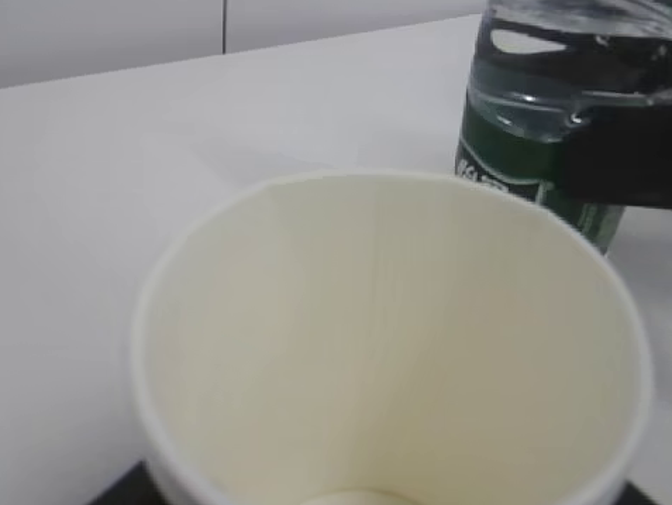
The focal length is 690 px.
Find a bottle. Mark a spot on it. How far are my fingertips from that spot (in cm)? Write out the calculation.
Where the fingertips would meet: pixel (380, 463), depth ≈ 12.0 cm
Bottle: pixel (575, 38), depth ≈ 19.9 cm
Forward = object depth - fingertip depth = 19.9 - 12.0 = 7.9 cm
Right of the fingertips ≈ 5.7 cm
Down from the fingertips ≈ -10.0 cm
Total distance = √(forward² + right² + down²) = √(7.9² + 5.7² + (-10.0)²) = 14.0 cm
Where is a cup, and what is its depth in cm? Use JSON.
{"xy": [393, 384], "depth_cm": 14.1}
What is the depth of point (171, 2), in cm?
42.8
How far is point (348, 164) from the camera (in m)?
0.341
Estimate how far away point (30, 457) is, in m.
0.172
